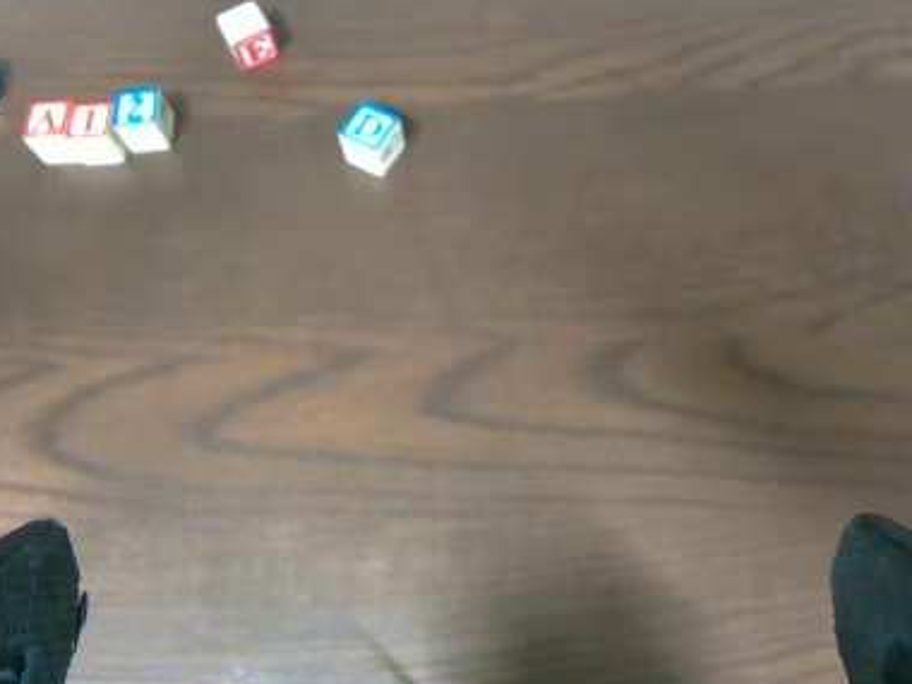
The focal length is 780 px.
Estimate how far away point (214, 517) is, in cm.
42.9
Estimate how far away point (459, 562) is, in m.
0.409
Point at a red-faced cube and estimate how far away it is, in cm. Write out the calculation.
Pixel: (246, 30)
Edge pixels: (234, 7), (263, 65)
Span in pixels = √((263 − 234)² + (65 − 7)²) = 65 px
True span ≈ 4.3 cm
Distance = focal length × true span / span in pixels = 780 × 4.3 / 65 = 51.6 cm
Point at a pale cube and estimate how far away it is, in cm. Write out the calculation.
Pixel: (373, 140)
Edge pixels: (352, 164), (392, 111)
Span in pixels = √((392 − 352)² + (164 − 111)²) = 66 px
True span ≈ 4.3 cm
Distance = focal length × true span / span in pixels = 780 × 4.3 / 66 = 50.8 cm
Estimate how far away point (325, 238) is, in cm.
49.6
